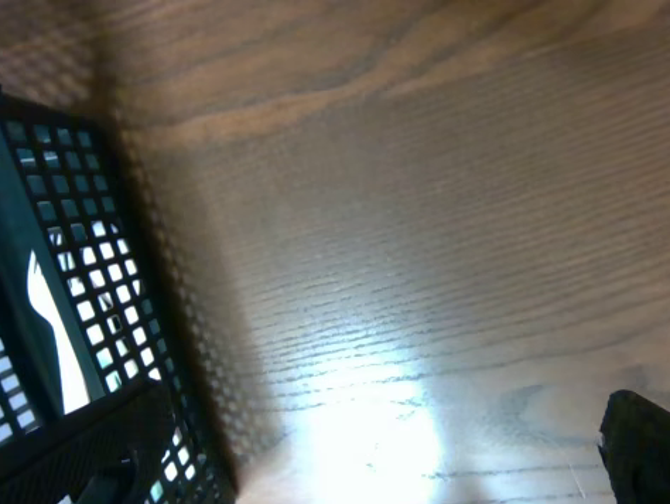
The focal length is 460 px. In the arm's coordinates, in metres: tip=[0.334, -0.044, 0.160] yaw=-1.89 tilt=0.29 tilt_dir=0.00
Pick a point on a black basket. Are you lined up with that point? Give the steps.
Black basket: at (37, 234)
Spot straight below the gripper: (412, 266)
Error right in the image ~ -0.158 m
Error up in the image ~ 0.026 m
Image right, in the arm's axes = (cos(yaw), sin(yaw)) = (cos(-1.89), sin(-1.89)) = (-0.314, -0.949)
Image up, in the arm's axes = (-sin(yaw), cos(yaw)) = (0.949, -0.314)
Move = error right * image right + error up * image up = -0.158 * (-0.314, -0.949) + 0.026 * (0.949, -0.314) = (0.074, 0.142) m
Target = tip + move = (0.334, -0.044) + (0.074, 0.142) = (0.408, 0.098) m
Length of the move = sqrt(0.074**2 + 0.142**2) = 0.160 m
Lined up (within 0.02 m)? 0.160 >= 0.02, so no
